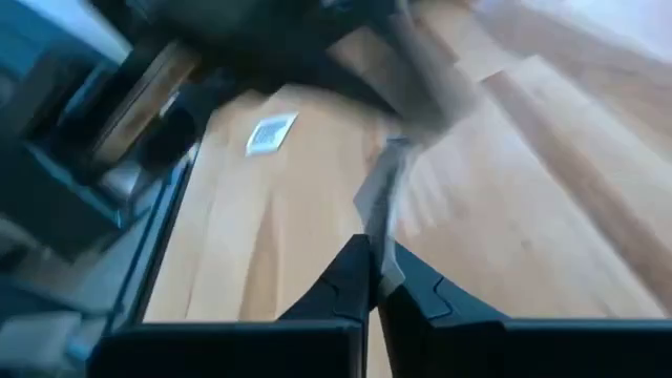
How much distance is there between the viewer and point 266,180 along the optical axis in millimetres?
319

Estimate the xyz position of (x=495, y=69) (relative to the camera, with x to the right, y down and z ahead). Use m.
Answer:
(0.117, -0.092, 0.260)

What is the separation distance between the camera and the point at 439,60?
0.305 metres

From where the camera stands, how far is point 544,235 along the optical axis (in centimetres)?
16.7

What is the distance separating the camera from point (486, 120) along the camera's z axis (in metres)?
0.233

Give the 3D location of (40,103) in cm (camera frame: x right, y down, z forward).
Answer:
(-9.1, -2.6, 10.1)

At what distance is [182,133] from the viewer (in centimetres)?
13.7

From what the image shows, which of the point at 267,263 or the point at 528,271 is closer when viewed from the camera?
the point at 528,271

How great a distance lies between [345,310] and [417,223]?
0.503ft

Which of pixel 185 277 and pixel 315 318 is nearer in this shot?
pixel 315 318

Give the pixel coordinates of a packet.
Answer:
(380, 205)

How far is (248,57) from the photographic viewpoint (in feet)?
0.316

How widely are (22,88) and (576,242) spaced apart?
0.720 ft

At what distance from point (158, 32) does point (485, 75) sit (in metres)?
0.236

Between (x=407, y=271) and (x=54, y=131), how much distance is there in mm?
114

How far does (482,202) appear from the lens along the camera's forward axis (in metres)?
0.195

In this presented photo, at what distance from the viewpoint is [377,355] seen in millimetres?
170

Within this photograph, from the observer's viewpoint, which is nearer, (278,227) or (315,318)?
(315,318)
